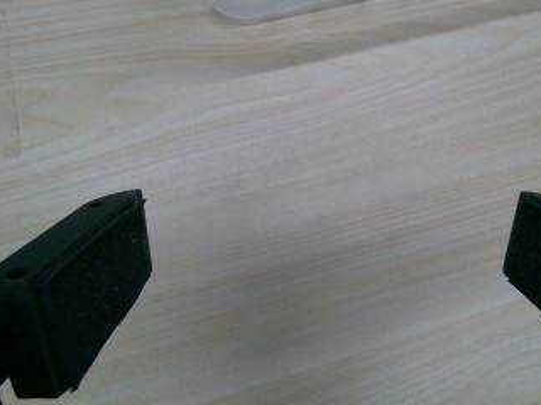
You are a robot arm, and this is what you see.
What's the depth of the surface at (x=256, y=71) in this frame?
approx. 0.188 meters

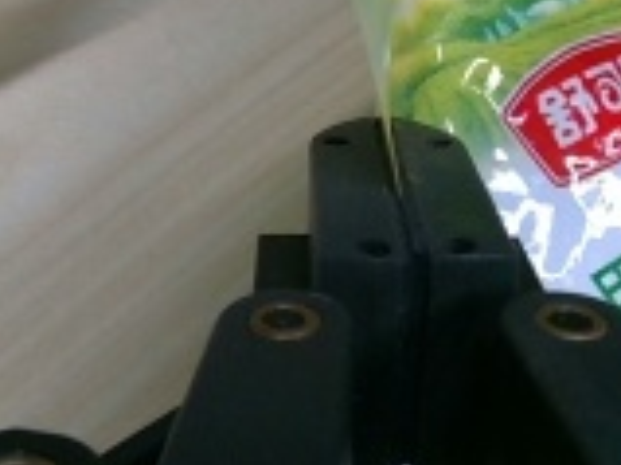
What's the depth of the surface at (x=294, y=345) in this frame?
approx. 0.074 meters

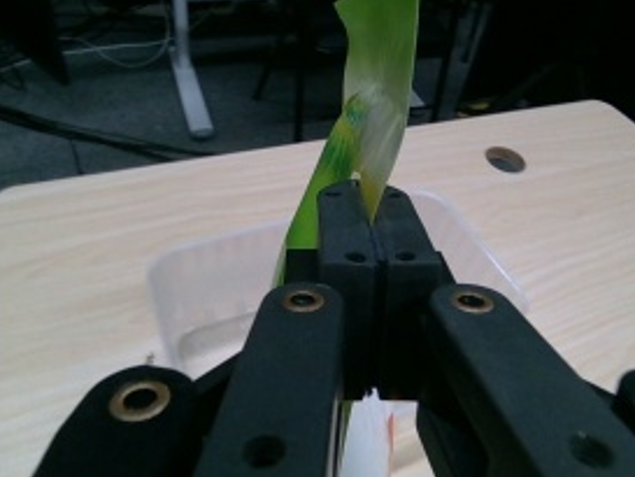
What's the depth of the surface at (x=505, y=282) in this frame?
approx. 0.360 meters

